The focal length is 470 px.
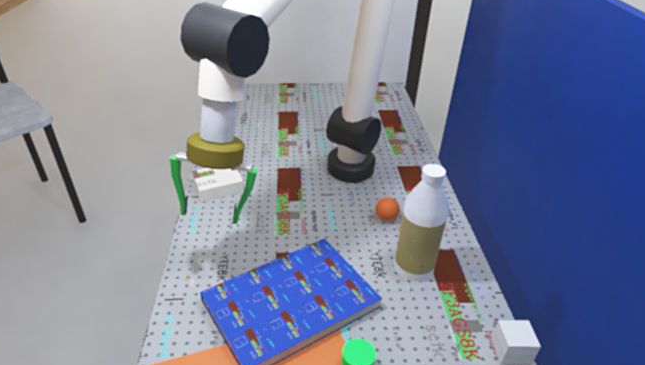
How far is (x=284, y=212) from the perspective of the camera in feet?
2.82

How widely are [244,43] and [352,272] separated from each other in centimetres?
37.2

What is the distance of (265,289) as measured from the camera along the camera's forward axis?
2.249 feet

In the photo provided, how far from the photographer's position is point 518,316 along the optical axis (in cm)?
100.1

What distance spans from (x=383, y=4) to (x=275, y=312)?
0.52m

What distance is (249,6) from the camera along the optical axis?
0.56 metres

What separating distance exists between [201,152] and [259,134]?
19.73 inches

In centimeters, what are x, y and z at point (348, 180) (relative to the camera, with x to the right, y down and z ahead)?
(5.1, -0.4, 93.4)

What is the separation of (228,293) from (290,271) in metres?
0.10

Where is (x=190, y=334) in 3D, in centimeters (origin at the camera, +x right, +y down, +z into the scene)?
(-18.5, 21.2, 64.0)

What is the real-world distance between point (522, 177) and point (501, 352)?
46.3 centimetres

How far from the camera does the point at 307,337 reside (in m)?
0.62

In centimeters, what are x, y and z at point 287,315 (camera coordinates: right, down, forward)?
(-4.9, 18.6, 64.9)

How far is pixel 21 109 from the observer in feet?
5.10

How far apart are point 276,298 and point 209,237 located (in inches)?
7.69

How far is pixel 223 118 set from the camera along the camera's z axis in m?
0.59

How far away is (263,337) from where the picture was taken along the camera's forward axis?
619 mm

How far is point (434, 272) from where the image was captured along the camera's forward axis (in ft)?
2.47
